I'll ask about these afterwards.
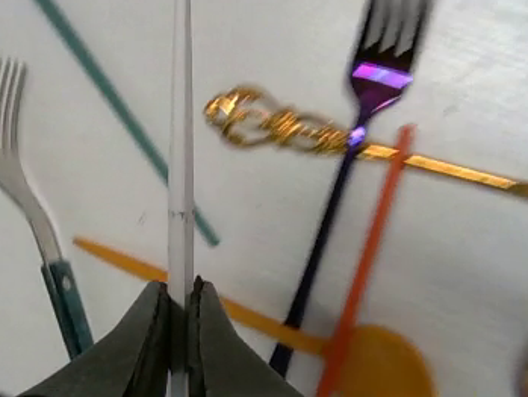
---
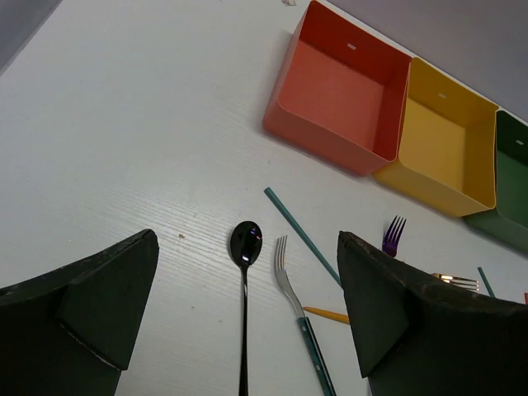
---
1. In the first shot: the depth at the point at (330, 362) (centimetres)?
24.6cm
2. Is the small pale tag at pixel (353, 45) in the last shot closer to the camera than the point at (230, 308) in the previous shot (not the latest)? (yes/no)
no
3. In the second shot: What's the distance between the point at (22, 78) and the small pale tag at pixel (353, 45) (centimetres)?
45.7cm
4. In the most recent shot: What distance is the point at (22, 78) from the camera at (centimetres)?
36.3cm
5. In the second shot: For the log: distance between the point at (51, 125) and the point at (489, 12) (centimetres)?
66.6cm
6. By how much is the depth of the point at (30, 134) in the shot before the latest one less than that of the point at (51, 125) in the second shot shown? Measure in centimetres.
6.9cm
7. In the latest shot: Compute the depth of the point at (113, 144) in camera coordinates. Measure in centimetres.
37.6cm
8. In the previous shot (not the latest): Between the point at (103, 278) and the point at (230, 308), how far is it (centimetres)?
6.7cm
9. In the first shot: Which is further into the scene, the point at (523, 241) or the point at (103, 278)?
the point at (103, 278)
